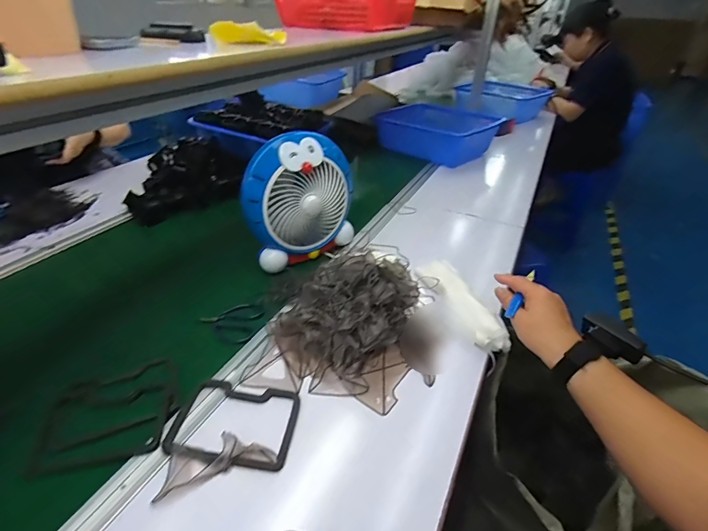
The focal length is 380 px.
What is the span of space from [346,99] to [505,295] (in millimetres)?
1405

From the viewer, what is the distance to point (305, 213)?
2.301 ft

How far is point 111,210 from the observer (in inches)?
35.51

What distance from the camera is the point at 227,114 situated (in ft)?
3.766

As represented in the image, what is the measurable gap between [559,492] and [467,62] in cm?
219.1

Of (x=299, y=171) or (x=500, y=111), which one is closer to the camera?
(x=299, y=171)

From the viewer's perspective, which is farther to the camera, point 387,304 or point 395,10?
point 395,10

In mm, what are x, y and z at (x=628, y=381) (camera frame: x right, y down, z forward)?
(304, 129, 417)

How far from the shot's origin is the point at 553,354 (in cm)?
45.6

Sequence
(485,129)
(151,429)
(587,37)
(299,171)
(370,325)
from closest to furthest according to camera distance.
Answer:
(151,429)
(370,325)
(299,171)
(485,129)
(587,37)

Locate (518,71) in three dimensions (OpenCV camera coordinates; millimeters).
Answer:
(987, -1164, 2254)

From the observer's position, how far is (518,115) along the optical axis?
68.24 inches

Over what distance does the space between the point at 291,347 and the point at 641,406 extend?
436mm

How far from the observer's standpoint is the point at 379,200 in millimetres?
1649

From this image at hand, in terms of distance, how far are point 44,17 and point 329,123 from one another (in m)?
0.817

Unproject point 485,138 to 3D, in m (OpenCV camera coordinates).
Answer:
(0.445, -0.427, 1.271)

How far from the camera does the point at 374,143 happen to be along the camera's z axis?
144.9 cm

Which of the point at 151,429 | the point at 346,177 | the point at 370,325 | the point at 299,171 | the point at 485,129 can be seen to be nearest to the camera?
the point at 151,429

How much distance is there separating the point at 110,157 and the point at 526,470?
134.3 centimetres

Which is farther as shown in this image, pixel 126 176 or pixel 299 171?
pixel 126 176

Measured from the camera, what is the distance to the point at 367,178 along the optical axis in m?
1.601

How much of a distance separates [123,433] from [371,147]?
4.151ft

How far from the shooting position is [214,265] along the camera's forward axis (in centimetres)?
93.5
